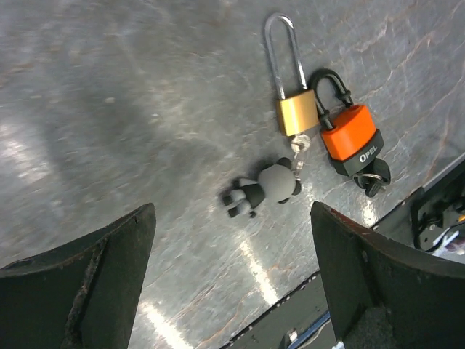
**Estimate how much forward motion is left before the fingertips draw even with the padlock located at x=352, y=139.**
around 8.2 cm

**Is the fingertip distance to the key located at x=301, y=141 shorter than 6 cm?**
no

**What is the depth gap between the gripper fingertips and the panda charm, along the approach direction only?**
around 4.2 cm

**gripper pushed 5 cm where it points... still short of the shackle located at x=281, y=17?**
yes

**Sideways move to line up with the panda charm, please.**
right: 3.0 cm

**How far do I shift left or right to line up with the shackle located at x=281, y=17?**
right: 3.2 cm

